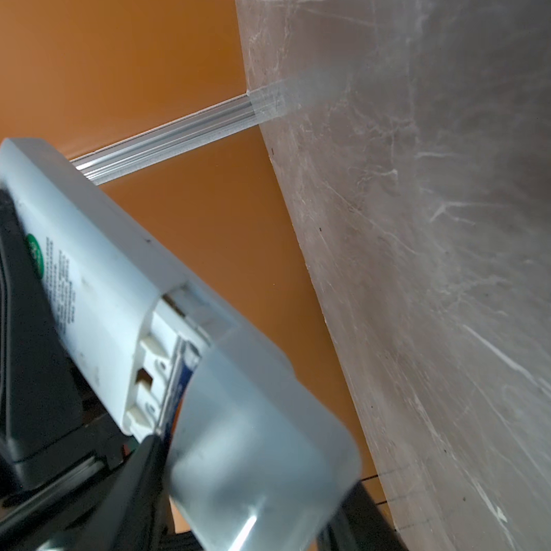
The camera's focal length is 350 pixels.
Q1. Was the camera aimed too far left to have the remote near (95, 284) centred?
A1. no

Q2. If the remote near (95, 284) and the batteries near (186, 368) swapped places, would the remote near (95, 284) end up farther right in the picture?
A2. yes

